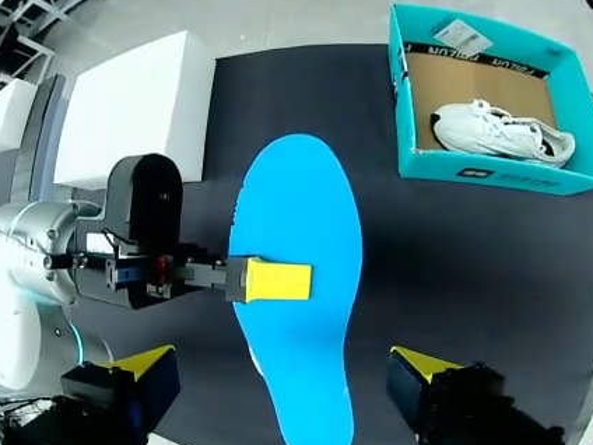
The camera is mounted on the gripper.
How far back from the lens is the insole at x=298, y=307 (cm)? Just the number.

18.5

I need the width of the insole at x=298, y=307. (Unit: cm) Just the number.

8.0

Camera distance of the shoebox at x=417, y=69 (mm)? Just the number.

475

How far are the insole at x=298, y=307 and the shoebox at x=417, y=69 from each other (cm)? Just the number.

55.6

